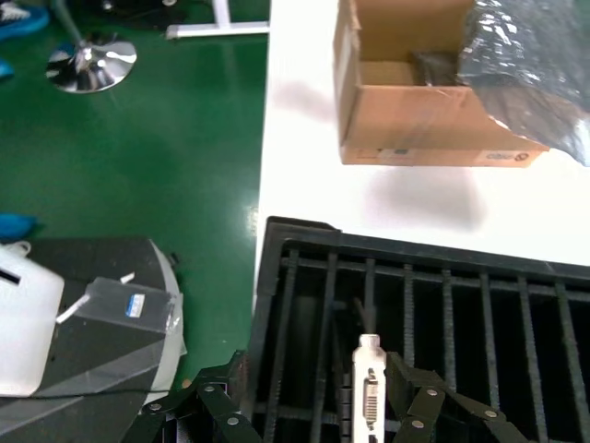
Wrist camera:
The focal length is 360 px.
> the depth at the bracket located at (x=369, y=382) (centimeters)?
21.4 centimeters
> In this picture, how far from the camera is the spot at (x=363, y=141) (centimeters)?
52.0 centimeters
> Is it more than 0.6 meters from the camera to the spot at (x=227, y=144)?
Yep
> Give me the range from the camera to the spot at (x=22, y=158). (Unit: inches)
53.3 inches
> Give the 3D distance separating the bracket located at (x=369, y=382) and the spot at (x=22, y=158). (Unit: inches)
63.3 inches
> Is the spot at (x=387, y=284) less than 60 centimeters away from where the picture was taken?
Yep
